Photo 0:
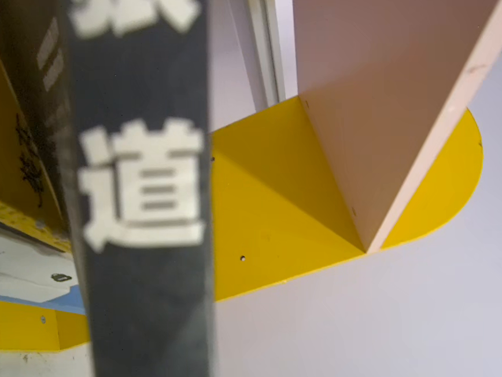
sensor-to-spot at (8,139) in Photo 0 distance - 135 millimetres
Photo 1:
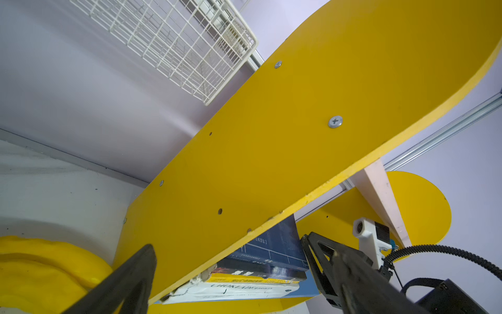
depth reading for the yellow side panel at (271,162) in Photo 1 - 166 millimetres
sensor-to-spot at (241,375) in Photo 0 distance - 671 millimetres
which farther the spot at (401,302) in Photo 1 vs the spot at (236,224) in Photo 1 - the spot at (236,224) in Photo 1
